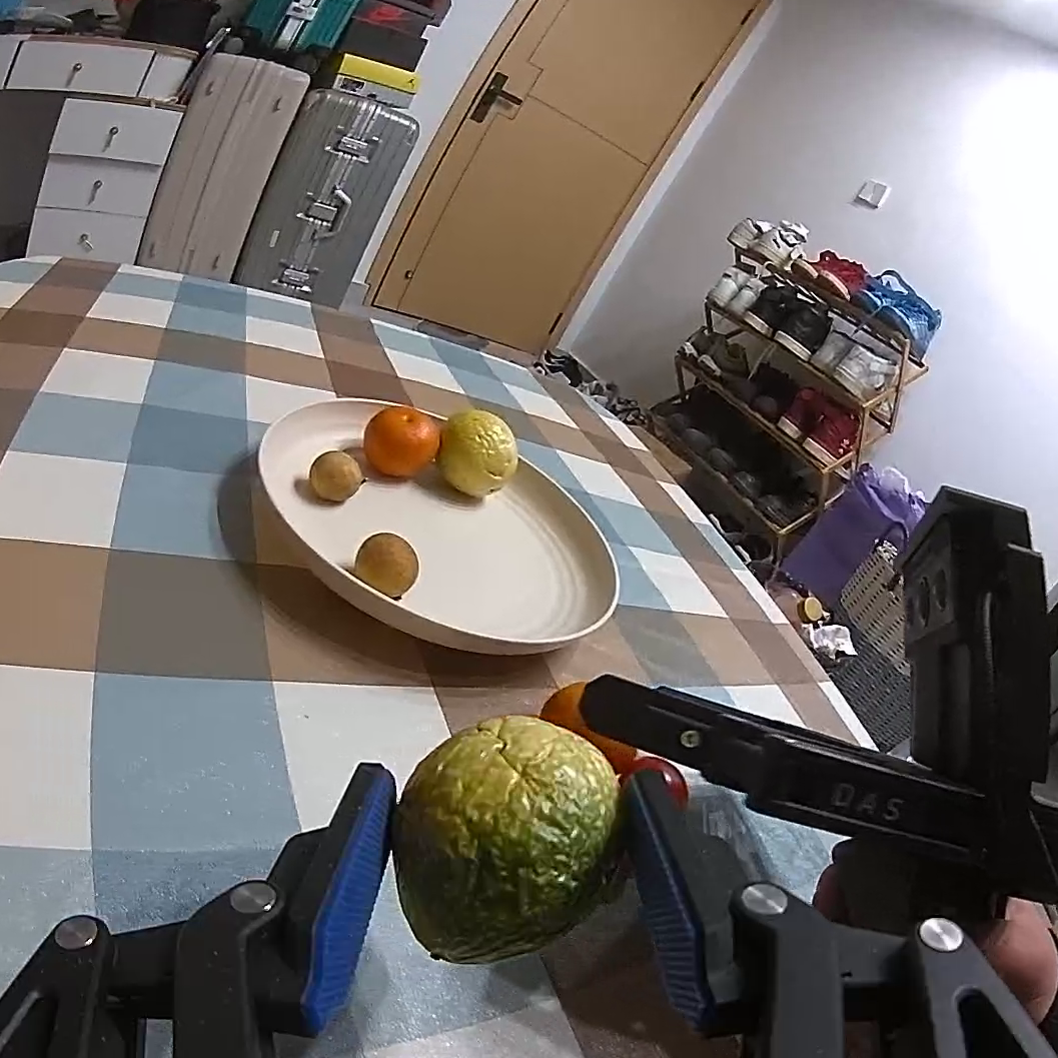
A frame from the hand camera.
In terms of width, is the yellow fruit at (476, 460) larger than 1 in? yes
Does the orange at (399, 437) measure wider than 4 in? no
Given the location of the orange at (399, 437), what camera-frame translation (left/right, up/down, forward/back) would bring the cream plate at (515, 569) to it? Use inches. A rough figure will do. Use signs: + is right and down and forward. -3, -3, -1
